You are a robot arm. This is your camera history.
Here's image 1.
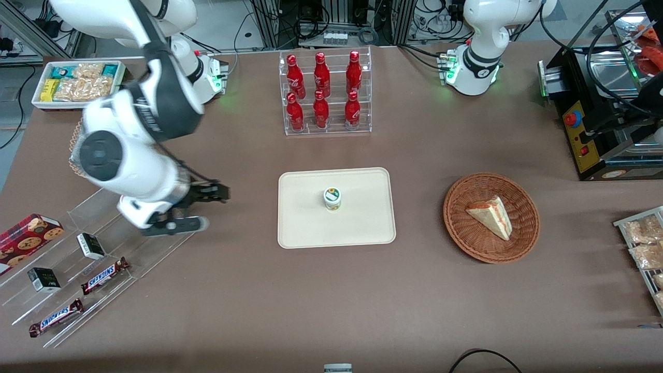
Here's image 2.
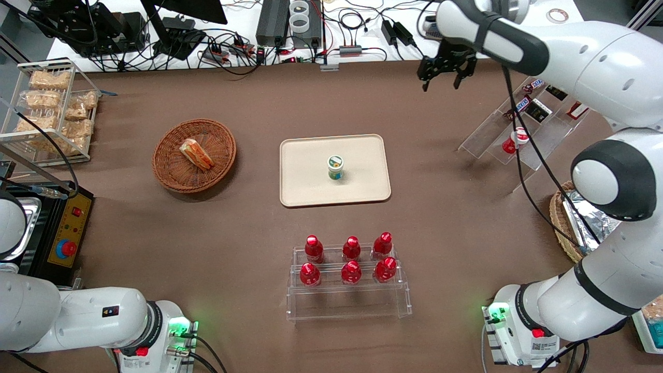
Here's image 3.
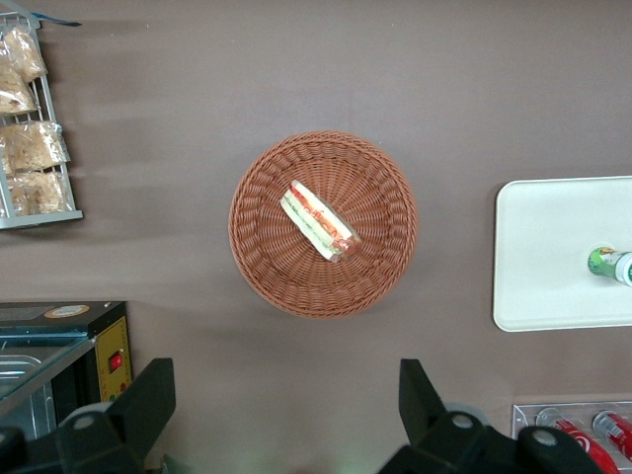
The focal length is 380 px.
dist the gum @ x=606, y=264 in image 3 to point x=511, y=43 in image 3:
37.4cm
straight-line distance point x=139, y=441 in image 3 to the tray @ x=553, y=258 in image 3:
68.8cm
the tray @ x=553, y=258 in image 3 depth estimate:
63.7cm
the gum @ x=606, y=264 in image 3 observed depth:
59.7cm
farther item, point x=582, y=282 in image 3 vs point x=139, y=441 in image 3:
Point x=582, y=282 in image 3
